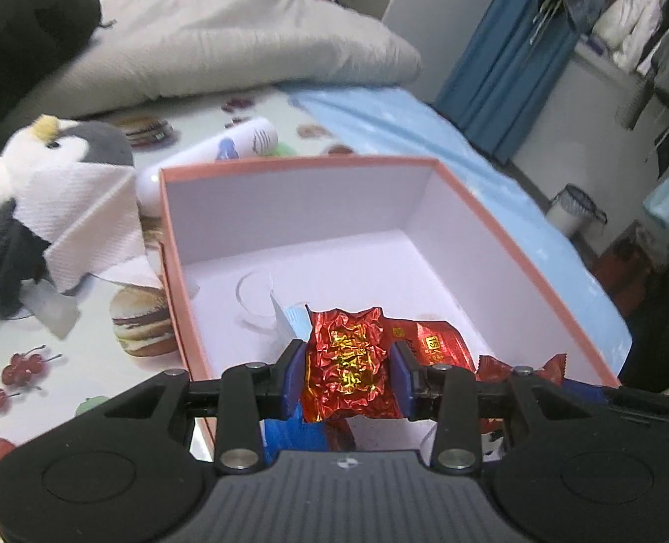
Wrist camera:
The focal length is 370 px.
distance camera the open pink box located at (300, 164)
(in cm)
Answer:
33.0 cm
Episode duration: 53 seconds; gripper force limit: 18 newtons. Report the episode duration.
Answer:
The episode duration is 53 seconds.
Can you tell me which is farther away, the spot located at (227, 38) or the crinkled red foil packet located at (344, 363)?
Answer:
The spot located at (227, 38)
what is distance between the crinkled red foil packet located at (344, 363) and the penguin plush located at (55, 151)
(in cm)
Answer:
31.6 cm
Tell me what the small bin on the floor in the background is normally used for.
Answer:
It is normally used for holding rubbish.
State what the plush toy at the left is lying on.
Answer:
The bed
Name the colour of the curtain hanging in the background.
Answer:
The curtain is blue.
